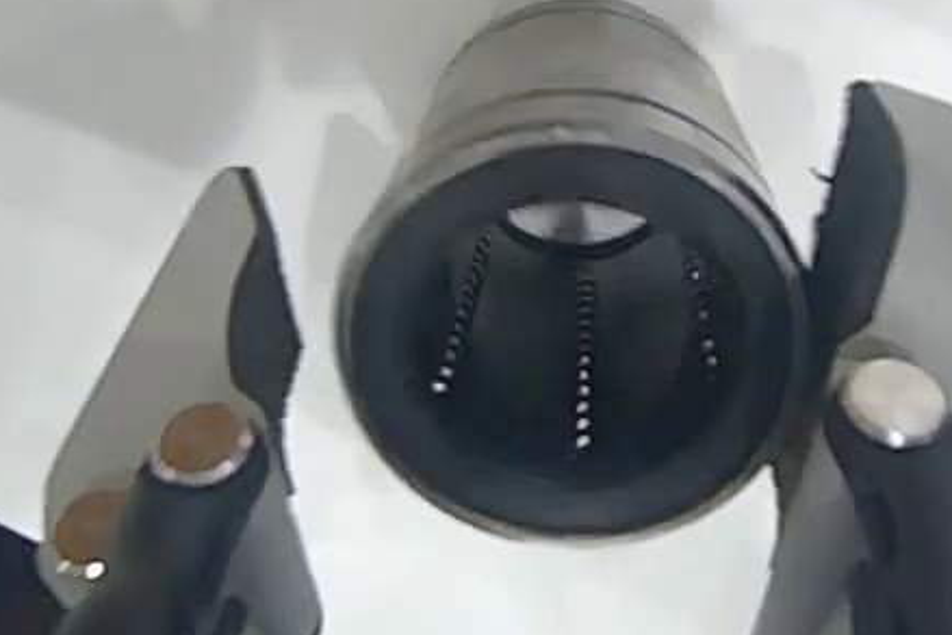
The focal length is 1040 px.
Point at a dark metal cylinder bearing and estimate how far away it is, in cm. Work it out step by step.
Location: (636, 406)
Edge pixels: (392, 182), (794, 391)
Apparent span = sqrt((794 - 392)^2 + (391 - 182)^2) = 453 px
Actual span: about 4.6 cm
Depth = focal length * actual span / apparent span = 1040 * 4.6 / 453 = 10.6 cm
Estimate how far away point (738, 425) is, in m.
0.107
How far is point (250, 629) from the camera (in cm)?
8.2
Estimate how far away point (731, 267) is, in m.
0.103
